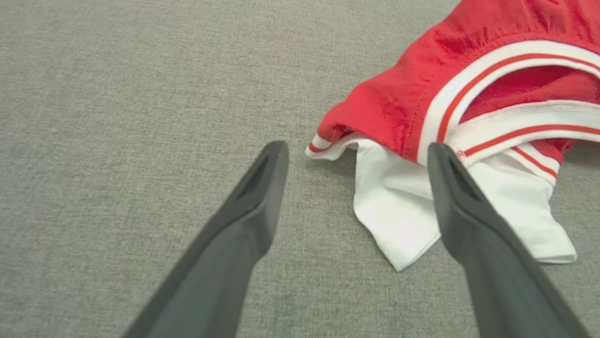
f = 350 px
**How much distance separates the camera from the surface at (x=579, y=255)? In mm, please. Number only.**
171

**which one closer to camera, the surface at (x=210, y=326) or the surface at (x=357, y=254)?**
surface at (x=210, y=326)

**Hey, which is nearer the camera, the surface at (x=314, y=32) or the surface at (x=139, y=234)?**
surface at (x=139, y=234)

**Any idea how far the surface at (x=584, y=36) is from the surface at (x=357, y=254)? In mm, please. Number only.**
188

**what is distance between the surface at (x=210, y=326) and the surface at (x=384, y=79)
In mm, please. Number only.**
147

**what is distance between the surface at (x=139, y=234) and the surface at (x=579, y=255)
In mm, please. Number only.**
220

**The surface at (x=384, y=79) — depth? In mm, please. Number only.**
178

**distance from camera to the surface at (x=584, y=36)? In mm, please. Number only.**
181

